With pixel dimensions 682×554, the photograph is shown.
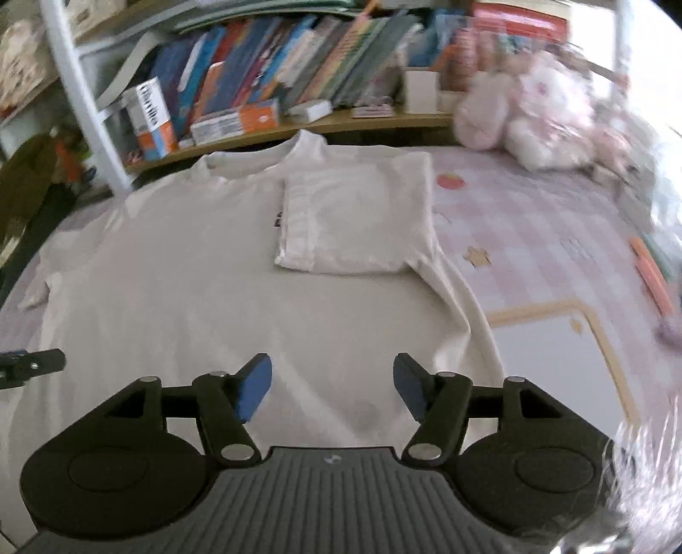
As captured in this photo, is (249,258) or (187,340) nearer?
(187,340)

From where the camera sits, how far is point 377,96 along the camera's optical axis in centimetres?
45.4

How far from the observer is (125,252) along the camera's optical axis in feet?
1.155

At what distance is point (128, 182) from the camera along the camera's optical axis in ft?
1.633

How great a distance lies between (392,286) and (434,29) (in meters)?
0.433

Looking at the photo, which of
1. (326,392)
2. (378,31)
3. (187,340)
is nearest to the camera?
(326,392)

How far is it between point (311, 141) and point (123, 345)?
0.347m

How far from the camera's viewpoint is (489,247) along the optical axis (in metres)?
0.272

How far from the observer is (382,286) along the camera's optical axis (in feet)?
0.834

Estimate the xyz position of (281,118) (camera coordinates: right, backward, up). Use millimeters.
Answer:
(-80, -472, 273)

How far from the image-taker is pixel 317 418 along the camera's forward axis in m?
0.185

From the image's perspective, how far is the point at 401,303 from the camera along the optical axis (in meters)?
0.239

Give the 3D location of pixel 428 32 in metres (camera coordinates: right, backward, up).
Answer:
(0.155, -0.368, 0.397)

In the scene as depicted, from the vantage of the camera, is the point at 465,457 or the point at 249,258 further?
the point at 249,258

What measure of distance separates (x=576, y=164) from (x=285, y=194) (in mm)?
403

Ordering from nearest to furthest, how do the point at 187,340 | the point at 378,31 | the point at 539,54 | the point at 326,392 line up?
the point at 326,392 < the point at 187,340 < the point at 539,54 < the point at 378,31

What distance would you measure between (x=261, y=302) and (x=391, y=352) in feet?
0.378

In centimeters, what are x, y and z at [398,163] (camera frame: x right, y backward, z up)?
(8.6, -37.5, 15.2)

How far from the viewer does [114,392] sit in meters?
0.213

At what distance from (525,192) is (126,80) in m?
0.636

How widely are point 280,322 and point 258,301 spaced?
33mm

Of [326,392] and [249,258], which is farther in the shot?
[249,258]

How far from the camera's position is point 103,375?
226mm
